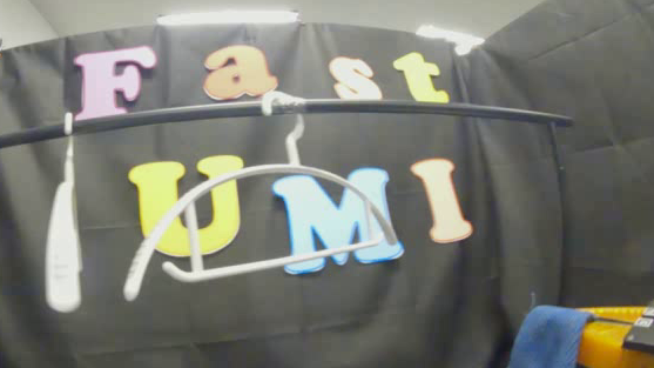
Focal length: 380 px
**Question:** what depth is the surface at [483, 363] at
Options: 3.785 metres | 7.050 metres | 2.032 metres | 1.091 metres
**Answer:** 1.091 metres

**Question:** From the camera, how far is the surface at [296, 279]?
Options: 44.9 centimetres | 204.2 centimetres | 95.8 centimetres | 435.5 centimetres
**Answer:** 95.8 centimetres

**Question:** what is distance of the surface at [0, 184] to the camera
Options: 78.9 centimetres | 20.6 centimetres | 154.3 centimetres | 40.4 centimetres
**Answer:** 78.9 centimetres

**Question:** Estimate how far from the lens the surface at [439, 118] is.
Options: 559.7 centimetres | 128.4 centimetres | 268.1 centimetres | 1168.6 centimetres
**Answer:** 128.4 centimetres

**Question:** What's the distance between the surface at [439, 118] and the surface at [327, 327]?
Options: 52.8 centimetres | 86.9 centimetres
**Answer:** 86.9 centimetres

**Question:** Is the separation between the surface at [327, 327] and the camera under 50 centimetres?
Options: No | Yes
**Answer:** No

